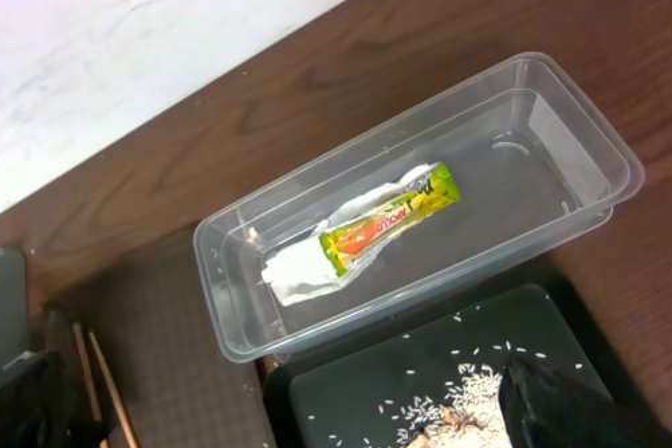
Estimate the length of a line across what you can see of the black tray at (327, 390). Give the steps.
Actual size ≈ 29.7 cm
Edge pixels: (264, 400), (604, 338)
Size in pixels = √((604 − 264)² + (400 − 338)²) = 346 px
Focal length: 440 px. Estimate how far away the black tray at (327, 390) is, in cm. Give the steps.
Depth = focal length × actual size / size in pixels = 440 × 29.7 / 346 = 37.8 cm
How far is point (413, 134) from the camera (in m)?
0.377
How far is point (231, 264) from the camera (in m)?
0.429
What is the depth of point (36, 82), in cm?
50.7
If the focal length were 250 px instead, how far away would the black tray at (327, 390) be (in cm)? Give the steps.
Depth = focal length × actual size / size in pixels = 250 × 29.7 / 346 = 21.5 cm
